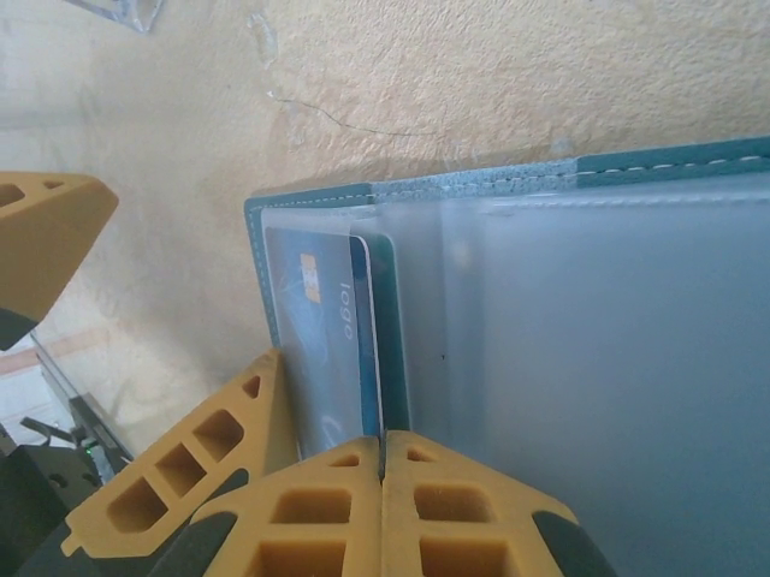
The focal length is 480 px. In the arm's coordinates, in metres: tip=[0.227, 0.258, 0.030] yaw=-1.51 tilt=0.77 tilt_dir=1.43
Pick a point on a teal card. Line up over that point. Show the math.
Teal card: at (388, 325)
Going straight down, the gripper lands at: (441, 419)
Gap right in the image ~ -0.012 m
Gap up in the image ~ 0.021 m
Image right, in the arm's axes = (cos(yaw), sin(yaw)) = (cos(-1.51), sin(-1.51)) = (0.061, -0.998)
Image up, in the arm's axes = (-sin(yaw), cos(yaw)) = (0.998, 0.061)
Move = gap right * image right + gap up * image up = -0.012 * (0.061, -0.998) + 0.021 * (0.998, 0.061) = (0.020, 0.013) m
Goal = tip + move = (0.227, 0.258) + (0.020, 0.013) = (0.247, 0.271) m
Distance to move = sqrt(0.020**2 + 0.013**2) = 0.024 m
Lined up before the move (within 0.02 m)? 0.024 >= 0.02, so no
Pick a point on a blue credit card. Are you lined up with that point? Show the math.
Blue credit card: at (323, 361)
Going straight down, the gripper lands at: (441, 419)
Gap right in the image ~ -0.034 m
Gap up in the image ~ 0.004 m
Image right, in the arm's axes = (cos(yaw), sin(yaw)) = (cos(-1.51), sin(-1.51)) = (0.061, -0.998)
Image up, in the arm's axes = (-sin(yaw), cos(yaw)) = (0.998, 0.061)
Move = gap right * image right + gap up * image up = -0.034 * (0.061, -0.998) + 0.004 * (0.998, 0.061) = (0.002, 0.034) m
Goal = tip + move = (0.227, 0.258) + (0.002, 0.034) = (0.229, 0.292) m
Distance to move = sqrt(0.002**2 + 0.034**2) = 0.034 m
Lined up (within 0.02 m)? 0.034 >= 0.02, so no
